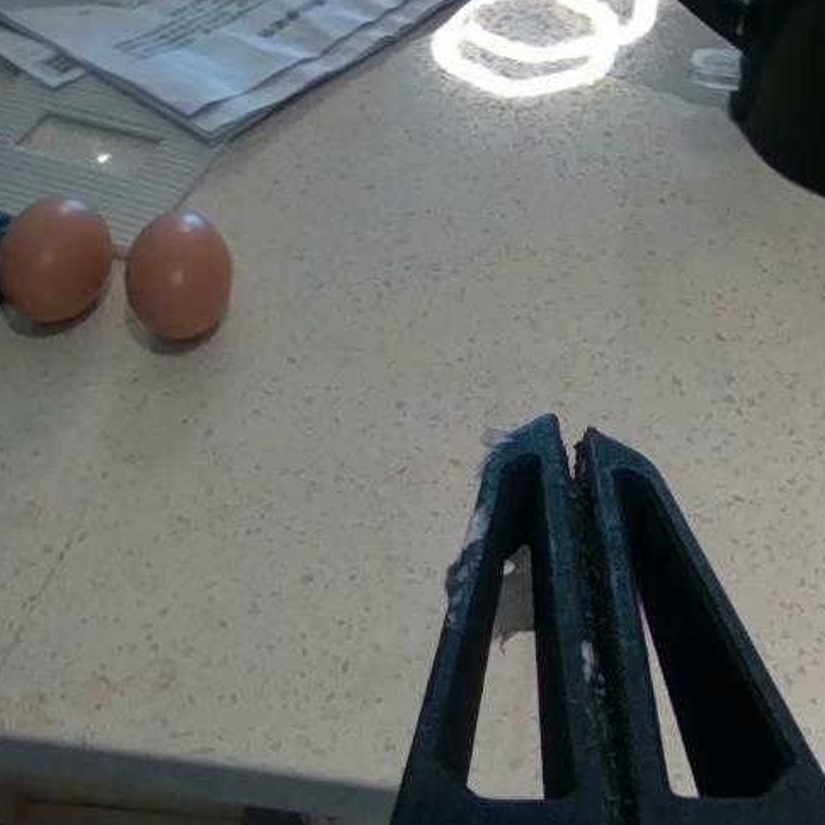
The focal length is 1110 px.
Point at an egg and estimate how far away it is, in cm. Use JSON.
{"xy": [182, 257], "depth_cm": 45.5}
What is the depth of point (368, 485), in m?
0.430
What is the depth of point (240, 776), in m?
0.370
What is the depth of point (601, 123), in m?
0.561
